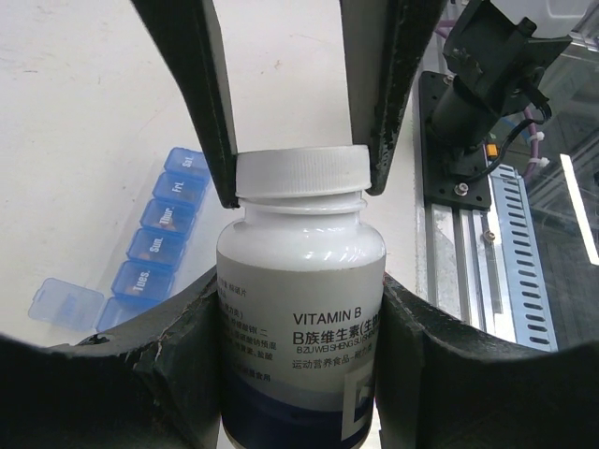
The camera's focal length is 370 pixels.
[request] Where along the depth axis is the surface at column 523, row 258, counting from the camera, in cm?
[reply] 35.4 centimeters.
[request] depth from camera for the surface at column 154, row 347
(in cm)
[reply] 6.9 centimeters.
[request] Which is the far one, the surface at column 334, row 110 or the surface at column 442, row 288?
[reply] The surface at column 334, row 110.
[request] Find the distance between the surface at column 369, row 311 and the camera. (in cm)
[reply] 9.9 centimeters.
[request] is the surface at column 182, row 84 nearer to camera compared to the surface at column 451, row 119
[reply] Yes.
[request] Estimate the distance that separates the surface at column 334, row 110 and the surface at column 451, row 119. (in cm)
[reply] 12.4 centimeters.
